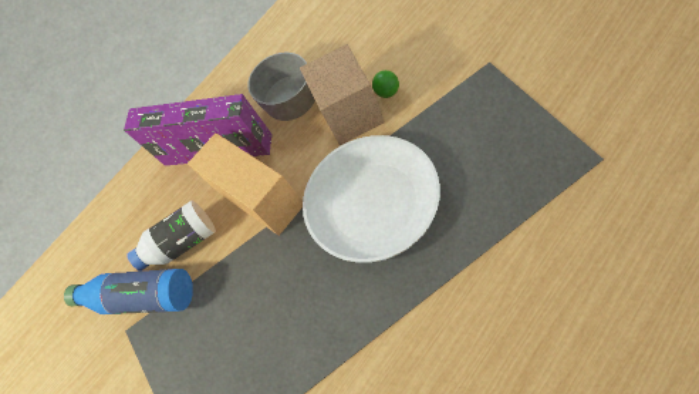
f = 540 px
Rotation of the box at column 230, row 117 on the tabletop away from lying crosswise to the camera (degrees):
3°
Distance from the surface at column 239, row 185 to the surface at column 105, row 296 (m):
0.224m
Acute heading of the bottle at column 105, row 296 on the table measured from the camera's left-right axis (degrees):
3°
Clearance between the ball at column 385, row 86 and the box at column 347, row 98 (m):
0.007m
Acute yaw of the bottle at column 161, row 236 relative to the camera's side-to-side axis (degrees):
30°
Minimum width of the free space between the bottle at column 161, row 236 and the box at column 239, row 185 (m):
0.032m
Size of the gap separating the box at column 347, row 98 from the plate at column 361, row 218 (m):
0.020m
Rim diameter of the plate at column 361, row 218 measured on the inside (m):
0.177m
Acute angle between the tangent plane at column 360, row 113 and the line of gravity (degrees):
0°
